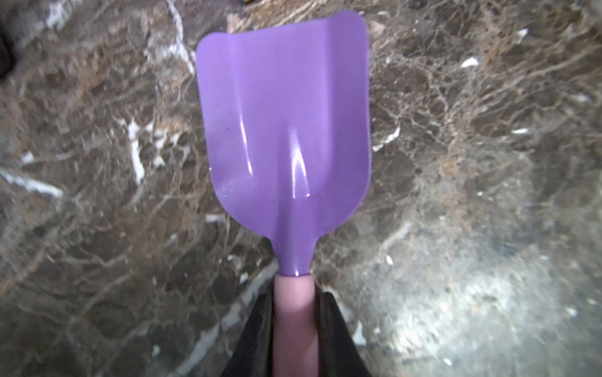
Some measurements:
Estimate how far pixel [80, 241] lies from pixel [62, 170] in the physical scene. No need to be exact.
5 cm
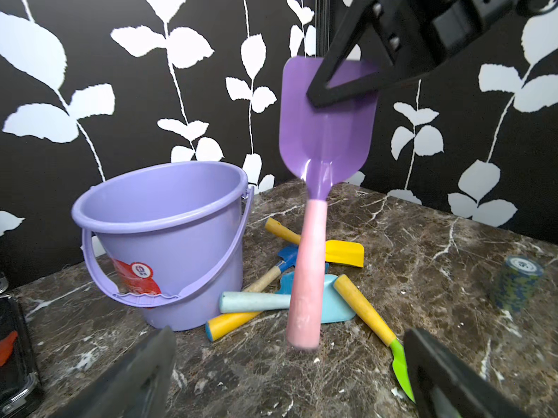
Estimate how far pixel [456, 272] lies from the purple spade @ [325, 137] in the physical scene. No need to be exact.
38 cm
